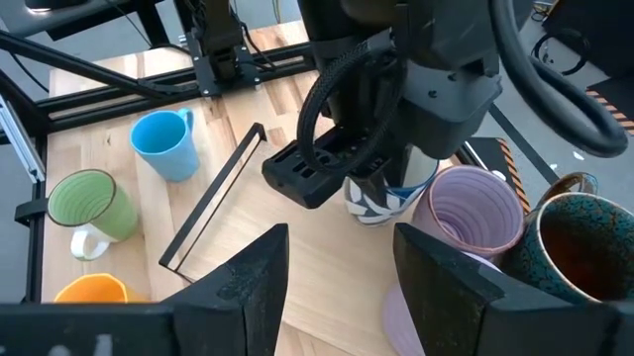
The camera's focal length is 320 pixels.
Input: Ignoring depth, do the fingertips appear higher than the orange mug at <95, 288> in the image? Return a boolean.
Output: True
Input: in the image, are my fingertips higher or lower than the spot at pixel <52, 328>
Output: Higher
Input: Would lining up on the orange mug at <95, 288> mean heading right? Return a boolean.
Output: False
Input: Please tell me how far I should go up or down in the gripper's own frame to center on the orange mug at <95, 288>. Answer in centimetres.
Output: Down 21.3 centimetres
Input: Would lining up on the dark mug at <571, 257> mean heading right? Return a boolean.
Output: True
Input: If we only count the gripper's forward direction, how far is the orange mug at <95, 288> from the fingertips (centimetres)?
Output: 23.2 centimetres
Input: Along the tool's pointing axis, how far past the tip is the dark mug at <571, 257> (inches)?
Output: 6.8 inches
